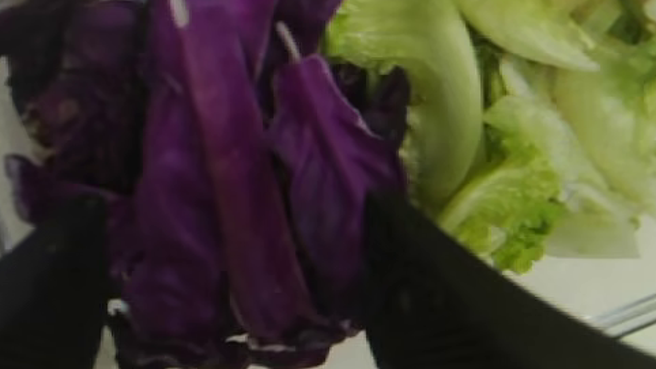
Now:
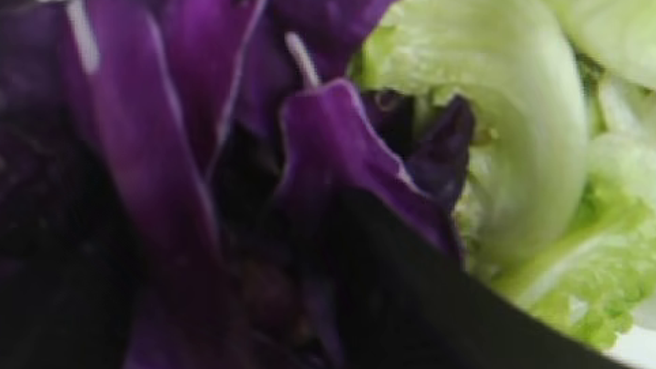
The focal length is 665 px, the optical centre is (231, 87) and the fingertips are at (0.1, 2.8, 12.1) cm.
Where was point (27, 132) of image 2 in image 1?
[95, 84]
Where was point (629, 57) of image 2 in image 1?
[510, 35]
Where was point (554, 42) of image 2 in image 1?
[455, 24]
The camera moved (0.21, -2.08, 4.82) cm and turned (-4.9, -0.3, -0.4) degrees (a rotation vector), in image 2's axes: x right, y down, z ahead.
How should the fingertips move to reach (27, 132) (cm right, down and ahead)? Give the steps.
In image 1: (95, 84)
Lens distortion: small
Without the rotation = (95, 84) rotated by (4.9, 0.3, 0.4) degrees = (98, 26)
Shift in y = 26 - 132 = -106 px
Pixels from centre = 26 - 87 = -61 px
Depth = (focal length · move down - pixels from centre · move ahead) / shift = (665 · (-2.08) - (-61) · 4.82) / (-106) = (-1383.2 - (-294.02)) / (-106) = -1089.18 / (-106) = 10.3 cm
Right of the camera = (x - centre x) · depth / focal length = (27 - 231) · 10.3 / 665 = -3.2 cm
Down from the camera = (y - centre y) · depth / focal length = (132 - 87) · 10.3 / 665 = 0.7 cm
From the fingertips = (right, down, depth) - fingertips = (-3.2, 0.7, 10.3) - (0.1, 2.8, 12.1) = (-3.3, -2.1, -1.8) cm
Between the fingers? no
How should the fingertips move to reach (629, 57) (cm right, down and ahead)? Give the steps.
In image 1: (510, 35)
Lens distortion: small
Without the rotation = (510, 35) rotated by (4.9, 0.3, 0.4) degrees = (518, -21)
Shift in x = 518 - 629 = -111 px
Pixels from centre = 518 - 231 = 287 px
Depth = (focal length · move right - pixels from centre · move ahead) / shift = (665 · 0.21 - 287 · 4.82) / (-111) = (139.65 - 1383.34) / (-111) = -1243.69 / (-111) = 11.2 cm
Right of the camera = (x - centre x) · depth / focal length = (629 - 231) · 11.2 / 665 = 6.7 cm
Down from the camera = (y - centre y) · depth / focal length = (57 - 87) · 11.2 / 665 = -0.5 cm
From the fingertips = (right, down, depth) - fingertips = (6.7, -0.5, 11.2) - (0.1, 2.8, 12.1) = (6.6, -3.3, -0.9) cm
Between the fingers? no
